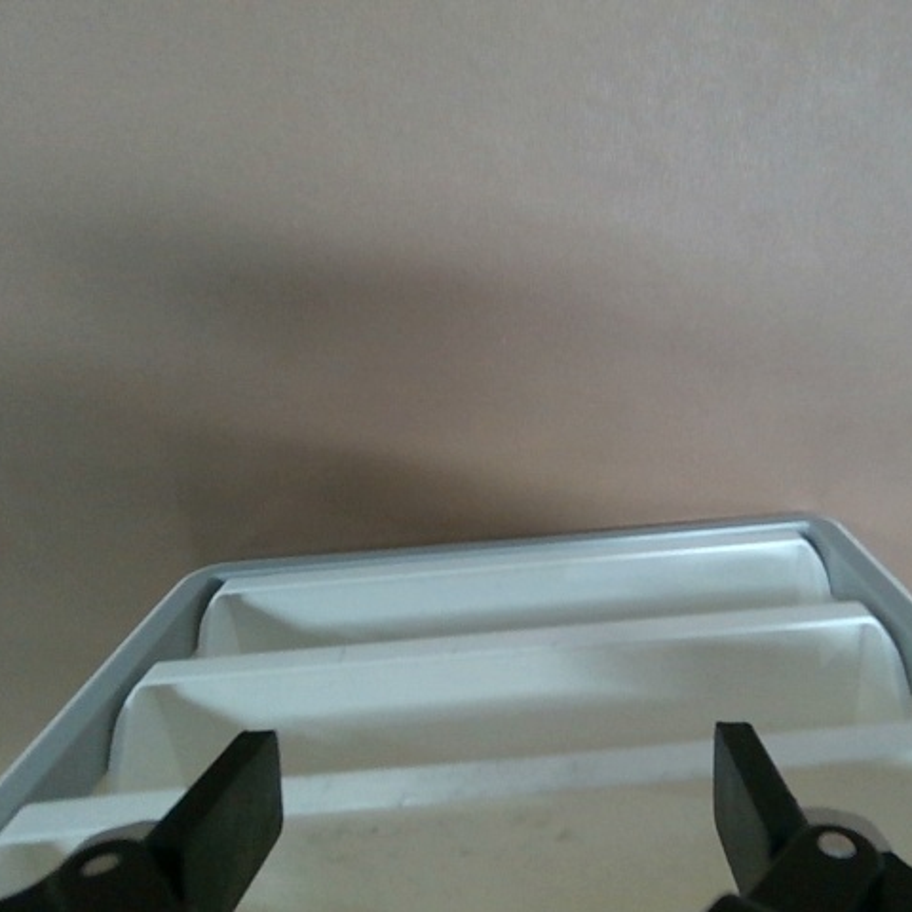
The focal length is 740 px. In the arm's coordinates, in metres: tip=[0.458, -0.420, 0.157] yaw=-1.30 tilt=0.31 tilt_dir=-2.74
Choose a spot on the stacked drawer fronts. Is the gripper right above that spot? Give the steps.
Stacked drawer fronts: pixel (506, 686)
Going straight down, the gripper lands at: (505, 464)
Error right in the image ≈ -0.001 m
Error up in the image ≈ -0.045 m
Image right, in the arm's axes = (cos(yaw), sin(yaw)) = (cos(-1.30), sin(-1.30)) = (0.267, -0.964)
Image up, in the arm's axes = (-sin(yaw), cos(yaw)) = (0.964, 0.267)
Move = error right * image right + error up * image up = -0.001 * (0.267, -0.964) + (-0.045) * (0.964, 0.267) = (-0.044, -0.011) m
New position = tip + move = (0.458, -0.420) + (-0.044, -0.011) = (0.414, -0.431) m
Distance to move = sqrt((-0.044)^2 + (-0.011)^2) = 0.045 m
Lined up (within 0.02 m)? 0.045 >= 0.02, so no
